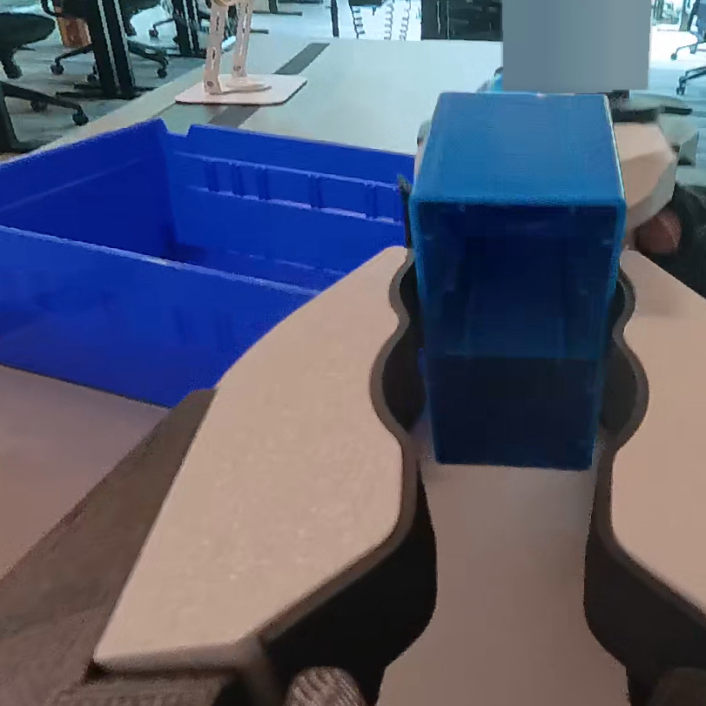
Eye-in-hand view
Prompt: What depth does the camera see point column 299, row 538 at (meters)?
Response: Approximately 0.076 meters.

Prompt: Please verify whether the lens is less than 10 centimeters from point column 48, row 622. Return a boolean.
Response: true

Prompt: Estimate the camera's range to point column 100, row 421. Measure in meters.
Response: That's 0.432 meters.

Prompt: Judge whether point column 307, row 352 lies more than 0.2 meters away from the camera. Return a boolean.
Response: false

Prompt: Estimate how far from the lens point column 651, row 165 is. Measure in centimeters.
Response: The camera is 18.2 centimeters from point column 651, row 165.

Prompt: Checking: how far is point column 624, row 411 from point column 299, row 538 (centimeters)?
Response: Just about 4.6 centimeters.

